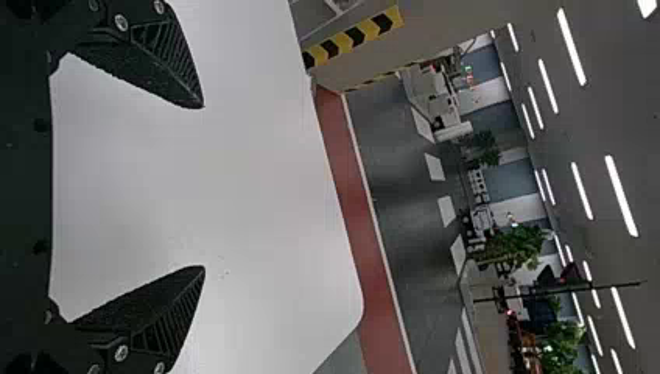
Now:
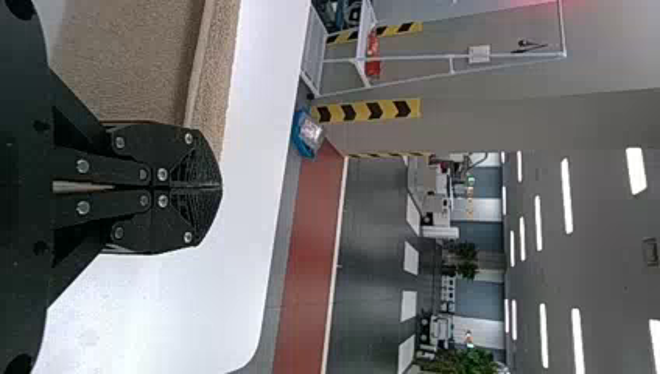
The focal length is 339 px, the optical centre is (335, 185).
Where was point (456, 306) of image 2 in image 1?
[490, 194]
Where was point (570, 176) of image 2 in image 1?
[569, 25]
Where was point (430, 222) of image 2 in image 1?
[441, 125]
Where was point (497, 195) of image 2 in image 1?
[498, 74]
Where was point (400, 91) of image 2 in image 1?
[375, 4]
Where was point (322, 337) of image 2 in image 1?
[383, 266]
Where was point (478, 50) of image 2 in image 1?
out of view
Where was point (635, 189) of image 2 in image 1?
[646, 11]
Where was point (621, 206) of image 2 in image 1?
[634, 36]
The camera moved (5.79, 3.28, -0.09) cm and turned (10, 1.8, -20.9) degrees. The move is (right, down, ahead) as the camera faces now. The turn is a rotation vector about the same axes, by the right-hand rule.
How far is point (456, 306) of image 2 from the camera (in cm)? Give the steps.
Same point in image 1: (490, 194)
Lens distortion: small
Corrected for the turn = (490, 194) rotated by (-10, -1.8, 20.9) degrees = (458, 307)
Parallax in x = 458 - 456 = 2 px, too small to triangulate
Depth by eye ≈ 1372.6 cm
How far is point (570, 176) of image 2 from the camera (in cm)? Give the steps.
Same point in image 1: (569, 25)
Lens distortion: small
Corrected for the turn = (569, 25) rotated by (-10, -1.8, 20.9) degrees = (573, 178)
Parallax in x = 573 - 570 = 3 px, too small to triangulate
Depth by eye ≈ 550.4 cm
